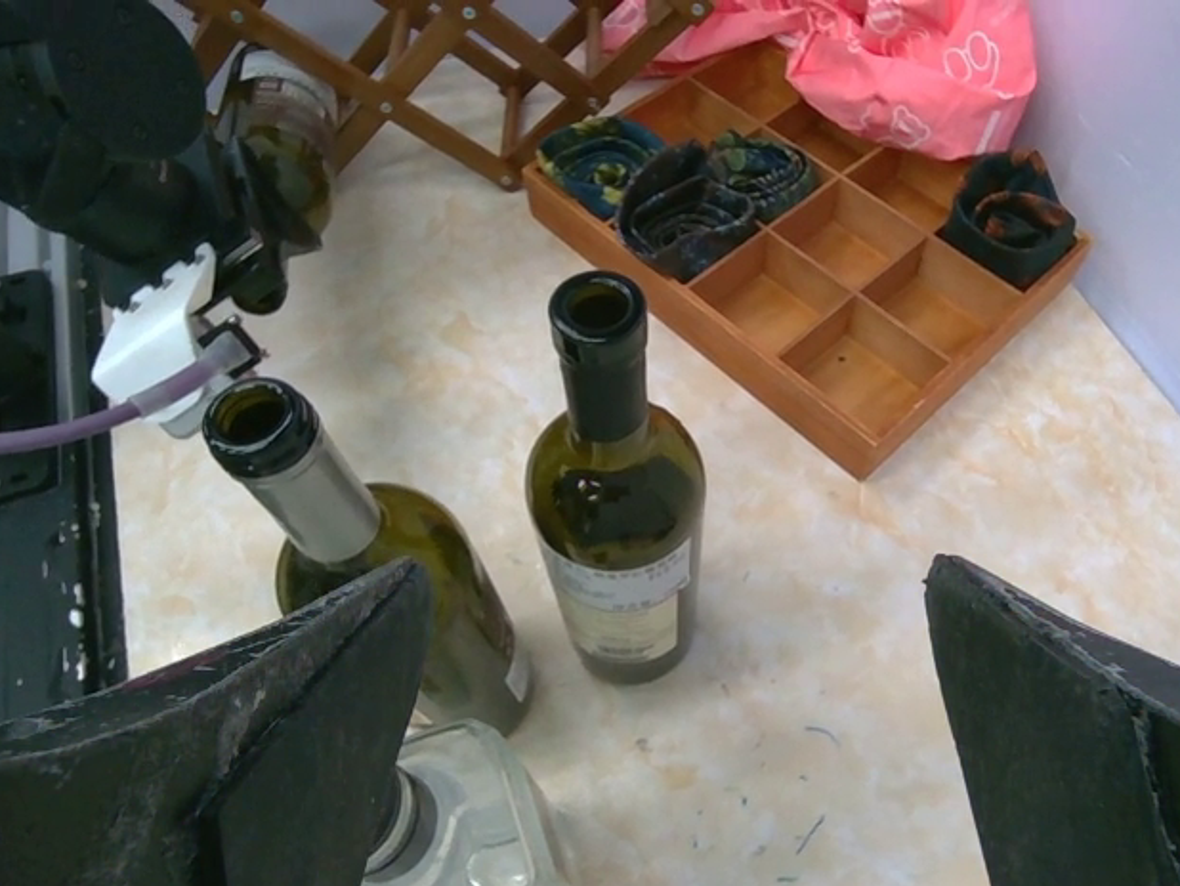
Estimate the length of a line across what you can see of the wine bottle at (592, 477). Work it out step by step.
Actual size ≈ 7.0 cm
Edge pixels: (527, 477), (703, 477)
Apparent size = 703 - 527 = 176 px
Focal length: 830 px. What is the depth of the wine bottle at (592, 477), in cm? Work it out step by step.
Distance from the camera = focal length * actual size / apparent size = 830 * 7.0 / 176 = 33.0 cm
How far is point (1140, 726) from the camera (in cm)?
8.0
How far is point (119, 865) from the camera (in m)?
0.068
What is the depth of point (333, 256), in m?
0.641
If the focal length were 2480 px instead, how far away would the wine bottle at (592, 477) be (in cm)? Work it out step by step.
Distance from the camera = focal length * actual size / apparent size = 2480 * 7.0 / 176 = 98.6 cm
